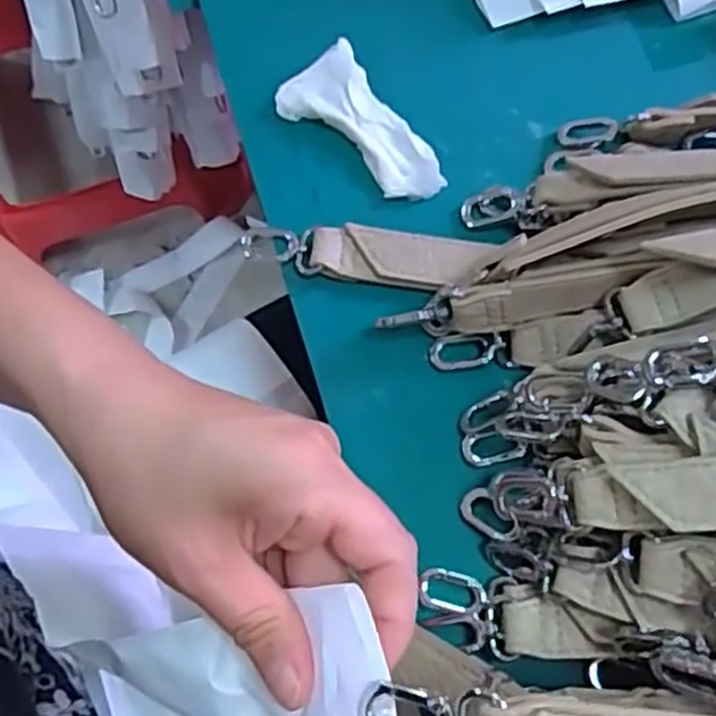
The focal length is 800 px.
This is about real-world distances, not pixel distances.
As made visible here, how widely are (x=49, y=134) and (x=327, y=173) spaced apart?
1.174 m

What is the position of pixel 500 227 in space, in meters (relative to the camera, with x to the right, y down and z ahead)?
(0.069, -0.063, 0.385)

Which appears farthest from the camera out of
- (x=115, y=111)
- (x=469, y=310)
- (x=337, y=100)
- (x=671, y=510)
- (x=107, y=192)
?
(x=107, y=192)

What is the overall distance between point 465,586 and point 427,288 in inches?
5.37

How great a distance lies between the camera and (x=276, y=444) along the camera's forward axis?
0.764 feet

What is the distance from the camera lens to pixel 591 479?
28.4 centimetres

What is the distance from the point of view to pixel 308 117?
41.3 centimetres

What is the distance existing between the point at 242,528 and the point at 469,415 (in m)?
0.147

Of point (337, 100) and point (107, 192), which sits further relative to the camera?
point (107, 192)

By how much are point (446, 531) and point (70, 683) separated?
0.195 metres

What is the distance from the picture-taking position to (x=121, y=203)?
1110 mm

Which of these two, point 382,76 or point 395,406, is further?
point 382,76

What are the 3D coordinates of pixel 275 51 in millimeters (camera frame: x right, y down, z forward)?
(-43, -160, 424)

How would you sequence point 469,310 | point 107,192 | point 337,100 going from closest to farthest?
point 469,310
point 337,100
point 107,192

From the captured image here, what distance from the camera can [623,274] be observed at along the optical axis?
1.087 feet

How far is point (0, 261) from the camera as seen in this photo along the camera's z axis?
0.293 meters

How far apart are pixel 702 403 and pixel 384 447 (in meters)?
0.140

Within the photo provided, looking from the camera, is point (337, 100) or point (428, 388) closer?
point (428, 388)

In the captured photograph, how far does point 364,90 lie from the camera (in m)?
0.418

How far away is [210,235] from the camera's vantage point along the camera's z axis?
1.225 m

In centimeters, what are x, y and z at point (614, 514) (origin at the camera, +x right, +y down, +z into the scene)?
(9.1, 5.5, 27.9)

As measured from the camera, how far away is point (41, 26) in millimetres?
654

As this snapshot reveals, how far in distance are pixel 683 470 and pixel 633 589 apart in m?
0.053
